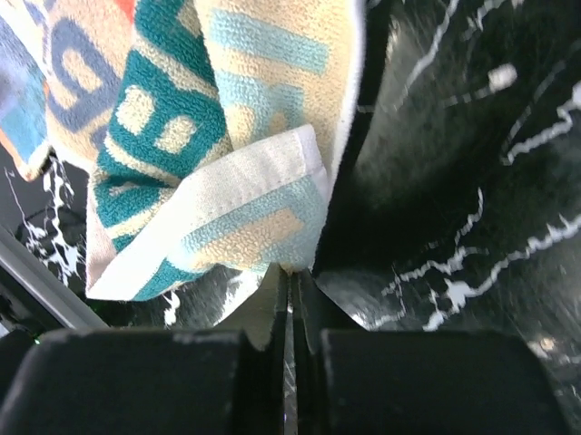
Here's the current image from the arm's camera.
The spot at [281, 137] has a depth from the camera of 111 millimetres.
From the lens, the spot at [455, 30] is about 96 millimetres away.
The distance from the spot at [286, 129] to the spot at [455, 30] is 56 millimetres.
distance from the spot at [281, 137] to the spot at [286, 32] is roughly 30 millimetres
